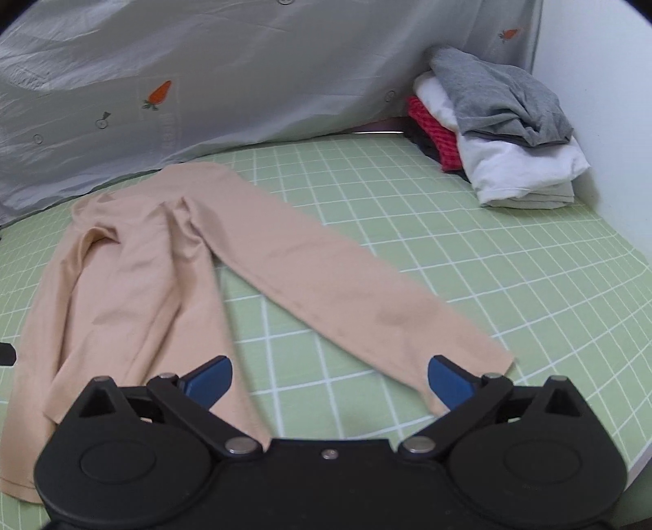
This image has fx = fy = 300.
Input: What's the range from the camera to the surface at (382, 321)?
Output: Roughly 247 millimetres from the viewpoint.
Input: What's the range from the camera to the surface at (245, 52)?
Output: Roughly 384 millimetres from the viewpoint.
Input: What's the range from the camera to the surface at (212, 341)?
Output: Roughly 232 millimetres from the viewpoint.
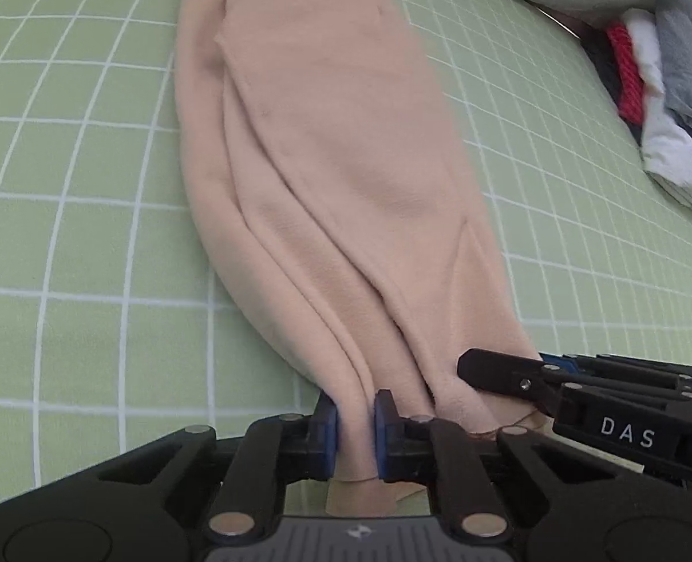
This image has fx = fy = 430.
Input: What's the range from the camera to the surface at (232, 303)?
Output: Roughly 185 millimetres from the viewpoint.
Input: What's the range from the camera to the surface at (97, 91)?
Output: Roughly 189 millimetres from the viewpoint.
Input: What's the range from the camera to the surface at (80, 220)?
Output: Roughly 166 millimetres from the viewpoint.
